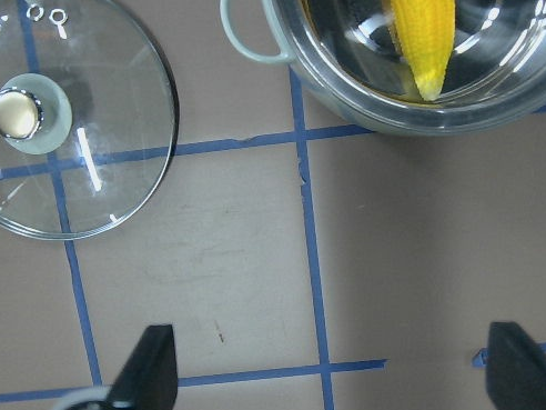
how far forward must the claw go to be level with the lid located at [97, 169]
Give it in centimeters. 33.6 centimeters
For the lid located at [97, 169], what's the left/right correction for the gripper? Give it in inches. 8.1 inches left
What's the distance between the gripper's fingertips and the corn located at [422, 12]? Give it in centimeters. 29.3 centimeters
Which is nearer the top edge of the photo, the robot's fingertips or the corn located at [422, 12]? the corn located at [422, 12]
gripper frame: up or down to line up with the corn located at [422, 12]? up
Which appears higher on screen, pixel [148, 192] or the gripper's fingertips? pixel [148, 192]
